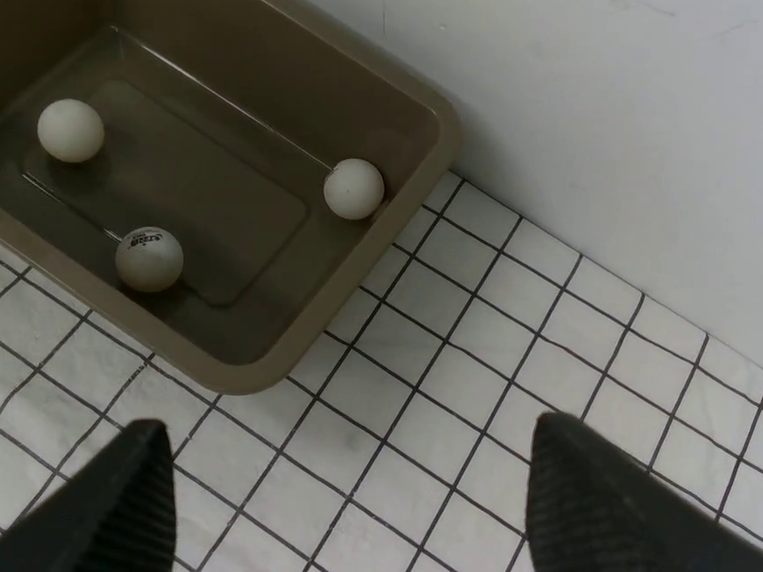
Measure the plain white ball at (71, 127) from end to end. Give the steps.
True span ≈ 4.0 cm
Edge pixels: (71, 99), (71, 162)
Span in pixels = 162 − 99 = 63 px
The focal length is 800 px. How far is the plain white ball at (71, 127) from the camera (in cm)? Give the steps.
Depth = focal length × true span ÷ span in pixels = 800 × 4.0 ÷ 63 = 50.8 cm
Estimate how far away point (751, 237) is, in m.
0.47
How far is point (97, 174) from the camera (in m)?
0.54
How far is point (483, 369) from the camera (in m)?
0.51
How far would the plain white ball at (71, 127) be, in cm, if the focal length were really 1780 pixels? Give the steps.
Depth = focal length × true span ÷ span in pixels = 1780 × 4.0 ÷ 63 = 113.0 cm
